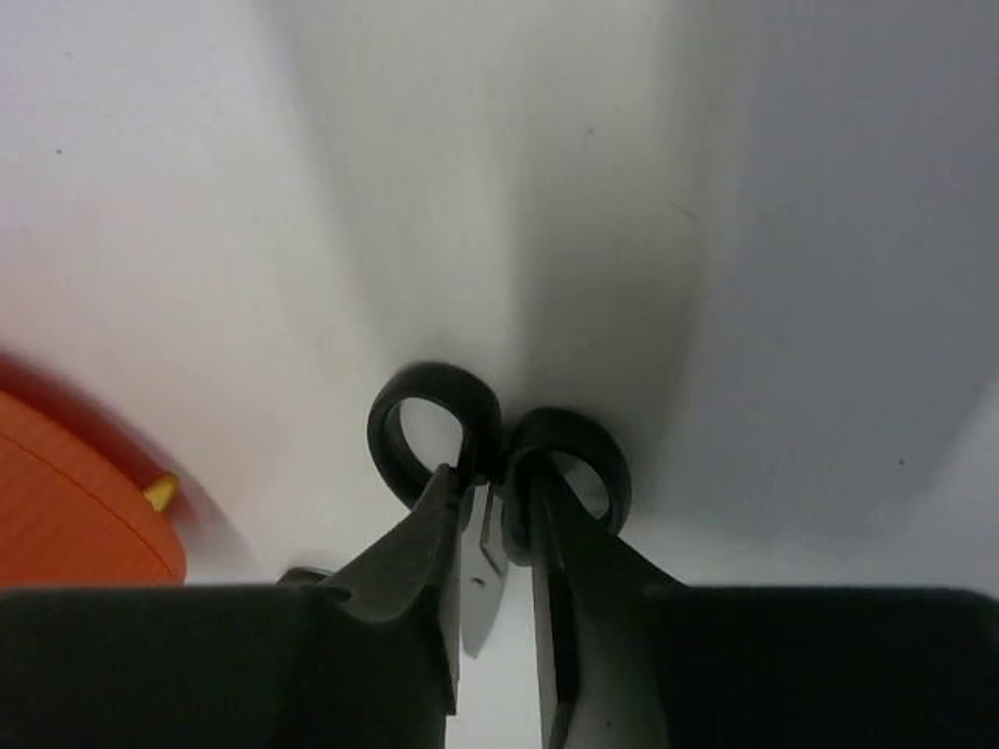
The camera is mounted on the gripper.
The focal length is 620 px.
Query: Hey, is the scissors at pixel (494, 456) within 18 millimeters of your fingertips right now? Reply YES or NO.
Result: YES
